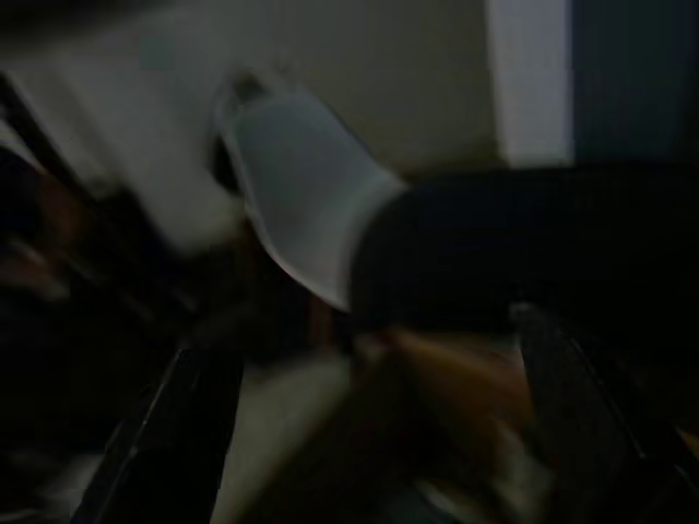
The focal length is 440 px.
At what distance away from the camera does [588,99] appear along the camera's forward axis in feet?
1.323

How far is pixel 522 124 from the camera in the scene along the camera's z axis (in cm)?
49.9

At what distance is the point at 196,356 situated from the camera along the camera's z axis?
0.086m

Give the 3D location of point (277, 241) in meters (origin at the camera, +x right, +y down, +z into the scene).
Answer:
(-0.158, -0.028, 0.995)

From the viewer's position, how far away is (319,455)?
40.9 centimetres

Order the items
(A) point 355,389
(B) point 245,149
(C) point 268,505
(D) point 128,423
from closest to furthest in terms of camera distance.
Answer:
(D) point 128,423
(C) point 268,505
(A) point 355,389
(B) point 245,149

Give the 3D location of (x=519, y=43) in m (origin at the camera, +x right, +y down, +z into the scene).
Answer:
(0.175, -0.217, 0.454)

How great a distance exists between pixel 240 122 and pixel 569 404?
3.375ft

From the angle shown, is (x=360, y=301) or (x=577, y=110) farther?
(x=360, y=301)

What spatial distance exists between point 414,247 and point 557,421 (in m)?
0.365

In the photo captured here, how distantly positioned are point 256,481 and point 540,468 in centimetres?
24.0

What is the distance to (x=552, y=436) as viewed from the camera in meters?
0.086

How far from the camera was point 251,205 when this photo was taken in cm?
99.2

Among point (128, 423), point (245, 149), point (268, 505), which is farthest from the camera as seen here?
point (245, 149)

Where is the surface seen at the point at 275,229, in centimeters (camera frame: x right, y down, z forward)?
(-16.6, -5.6, 101.2)

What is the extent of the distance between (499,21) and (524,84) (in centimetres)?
7.4

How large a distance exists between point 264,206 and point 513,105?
636 mm

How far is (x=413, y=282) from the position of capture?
17.82 inches

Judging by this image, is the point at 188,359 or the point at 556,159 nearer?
the point at 188,359

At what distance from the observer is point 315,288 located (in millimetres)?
842

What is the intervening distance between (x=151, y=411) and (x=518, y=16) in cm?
49.4

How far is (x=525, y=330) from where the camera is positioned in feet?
0.334

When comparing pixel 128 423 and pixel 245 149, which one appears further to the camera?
pixel 245 149
